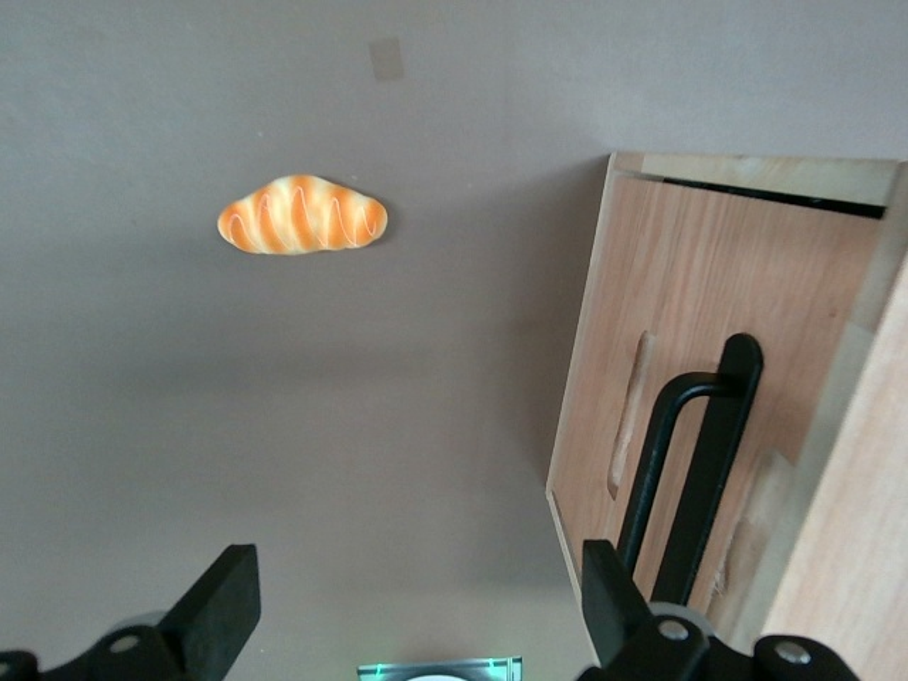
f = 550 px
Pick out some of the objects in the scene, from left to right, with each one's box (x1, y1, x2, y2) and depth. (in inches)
orange striped bread: [218, 176, 387, 255]; 17.2 in
wooden cabinet: [548, 155, 908, 650]; 8.5 in

